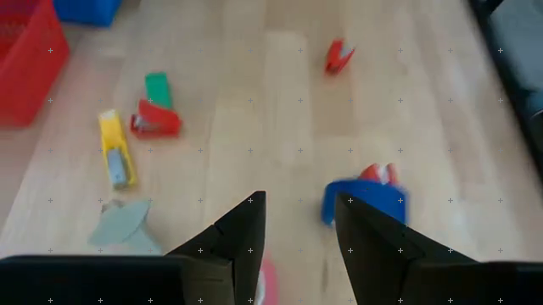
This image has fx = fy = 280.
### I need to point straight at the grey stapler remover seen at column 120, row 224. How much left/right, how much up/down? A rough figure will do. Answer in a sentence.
The horizontal and vertical correction to target the grey stapler remover seen at column 120, row 224 is 107 millimeters to the left and 44 millimeters down.

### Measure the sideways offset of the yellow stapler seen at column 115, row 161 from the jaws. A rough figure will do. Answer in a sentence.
The left/right gap between the gripper fingers and the yellow stapler seen at column 115, row 161 measures 138 millimeters to the left.

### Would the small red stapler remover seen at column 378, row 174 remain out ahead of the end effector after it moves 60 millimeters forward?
yes

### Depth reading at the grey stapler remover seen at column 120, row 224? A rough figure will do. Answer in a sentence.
The camera's distance to the grey stapler remover seen at column 120, row 224 comes out to 172 millimeters.

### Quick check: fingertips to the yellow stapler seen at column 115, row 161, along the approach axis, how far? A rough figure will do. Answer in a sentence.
The fingertips would draw level with the yellow stapler seen at column 115, row 161 after a forward move of 108 millimeters.

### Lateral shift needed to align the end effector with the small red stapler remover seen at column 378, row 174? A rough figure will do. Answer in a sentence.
Measured left/right from the fingertips, the small red stapler remover seen at column 378, row 174 sits 83 millimeters to the right.

